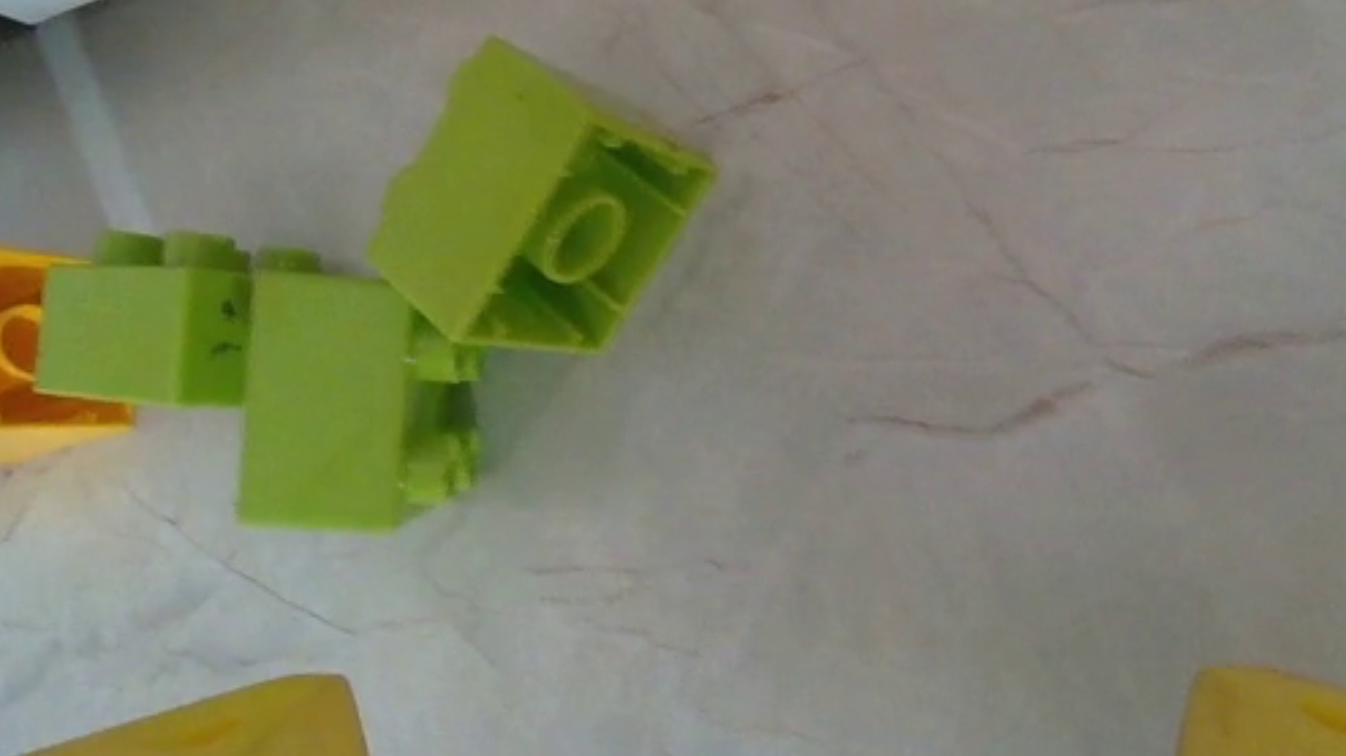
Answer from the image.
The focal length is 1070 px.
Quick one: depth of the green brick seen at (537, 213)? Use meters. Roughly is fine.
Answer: 0.12 m
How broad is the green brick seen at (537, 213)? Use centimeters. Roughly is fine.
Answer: 3 cm
